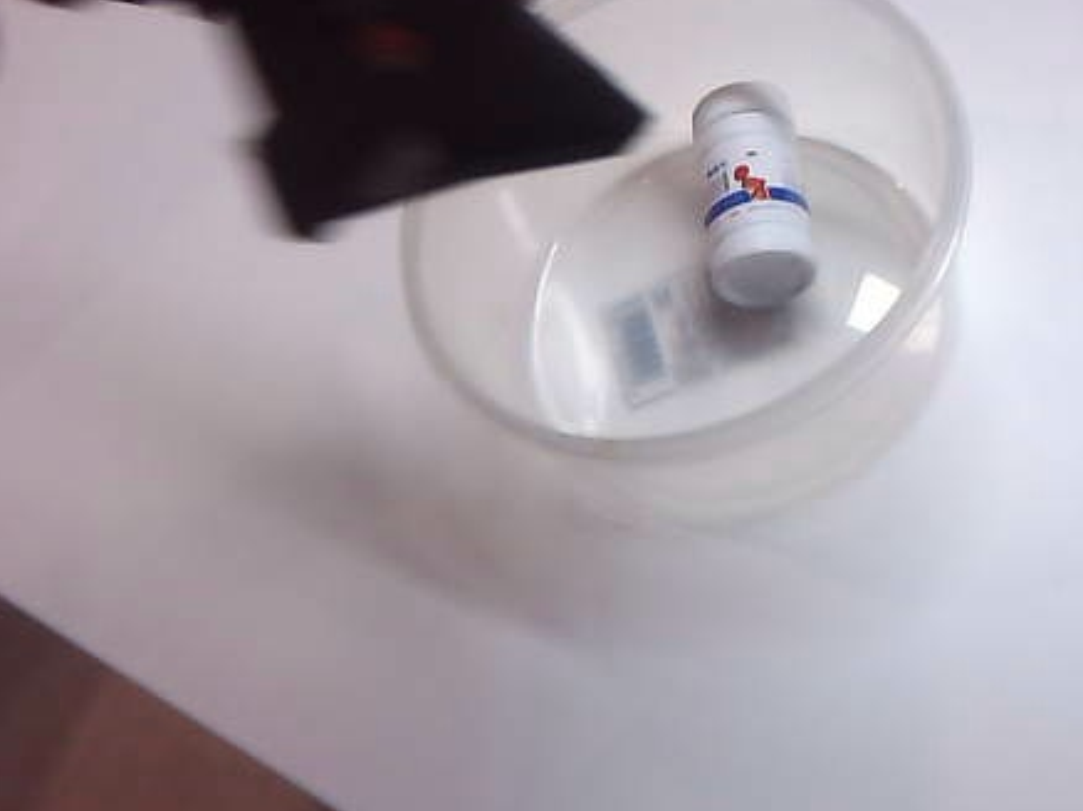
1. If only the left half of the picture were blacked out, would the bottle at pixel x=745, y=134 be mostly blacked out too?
no
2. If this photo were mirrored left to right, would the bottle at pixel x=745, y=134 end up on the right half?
no
